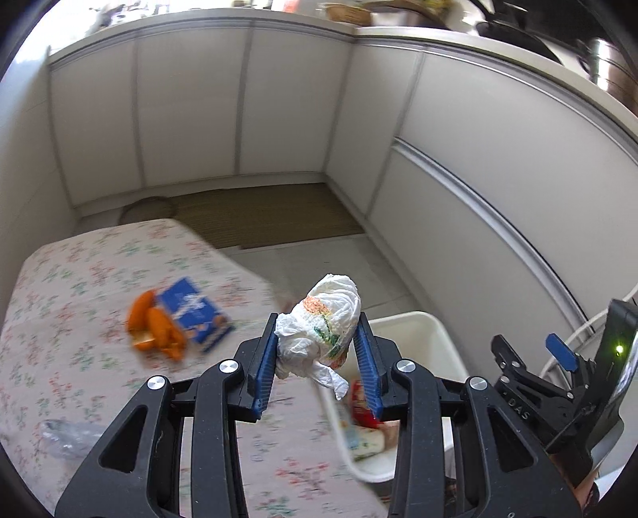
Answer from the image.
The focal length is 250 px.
<question>How far do you reckon the surface at (365, 279) is from the tissue wad at (323, 331)? Reply in plain English.</question>
<answer>That's roughly 69.5 centimetres.</answer>
<question>Measure the straight-line distance from the surface at (472, 169) to the surface at (370, 72). Reply in plain English.</question>
<answer>About 52.4 centimetres.</answer>
<question>I'd like the distance from the camera to the surface at (388, 163). Reply in plain English.</question>
<answer>Approximately 70.9 centimetres.</answer>
<question>Please compare the tissue wad at (323, 331) and the surface at (472, 169) and say which is nearer to the camera. Reply in plain English.</question>
<answer>Pretty sure it's the tissue wad at (323, 331).</answer>
<question>Let me know the depth of the surface at (138, 275). Reply in plain English.</question>
<answer>I'd estimate 32.2 centimetres.</answer>
